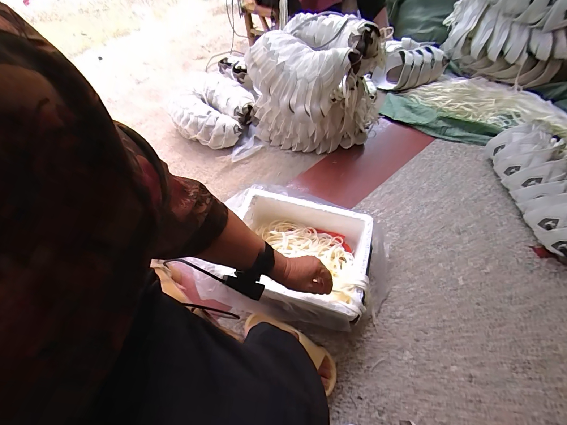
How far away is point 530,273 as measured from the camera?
735 millimetres

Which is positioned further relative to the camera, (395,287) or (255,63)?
(255,63)

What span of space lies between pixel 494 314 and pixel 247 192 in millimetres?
718

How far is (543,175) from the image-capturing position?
2.419 ft

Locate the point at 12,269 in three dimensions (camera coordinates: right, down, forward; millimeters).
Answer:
(-151, 32, 145)

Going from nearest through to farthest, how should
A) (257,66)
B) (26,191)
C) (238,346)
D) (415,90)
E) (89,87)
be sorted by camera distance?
1. (26,191)
2. (89,87)
3. (238,346)
4. (257,66)
5. (415,90)

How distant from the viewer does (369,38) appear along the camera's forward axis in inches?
29.69

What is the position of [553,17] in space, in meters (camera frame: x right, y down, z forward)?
(0.829, -0.602, 0.818)

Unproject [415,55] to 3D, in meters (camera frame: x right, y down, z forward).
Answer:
(0.511, -0.609, 1.024)

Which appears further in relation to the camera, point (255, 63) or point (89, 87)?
point (255, 63)

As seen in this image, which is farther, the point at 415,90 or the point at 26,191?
the point at 415,90

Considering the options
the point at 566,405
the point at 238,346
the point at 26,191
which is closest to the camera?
the point at 26,191

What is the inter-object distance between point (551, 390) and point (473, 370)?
161mm

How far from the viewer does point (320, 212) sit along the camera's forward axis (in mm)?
701

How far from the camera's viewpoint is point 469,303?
0.706m

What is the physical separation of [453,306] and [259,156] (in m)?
0.808

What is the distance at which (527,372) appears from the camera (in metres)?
0.627

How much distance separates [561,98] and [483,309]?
34.57 inches

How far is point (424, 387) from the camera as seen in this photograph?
0.624 meters

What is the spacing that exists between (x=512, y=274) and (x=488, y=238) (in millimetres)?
111

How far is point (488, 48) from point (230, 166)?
105.1 cm

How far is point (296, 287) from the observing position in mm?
480

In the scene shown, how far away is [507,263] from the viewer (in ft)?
2.469
